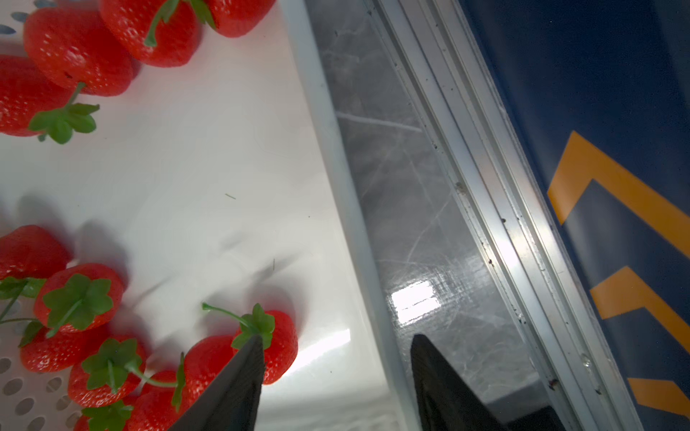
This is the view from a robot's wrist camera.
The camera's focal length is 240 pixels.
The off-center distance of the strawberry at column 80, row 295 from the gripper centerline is 15.7 cm left.
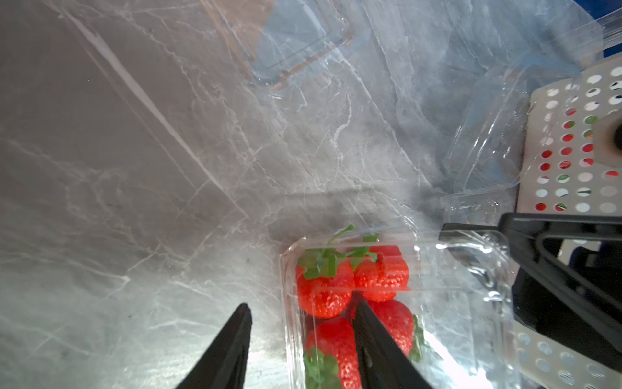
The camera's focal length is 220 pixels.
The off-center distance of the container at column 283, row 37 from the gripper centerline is 1.6 cm left.
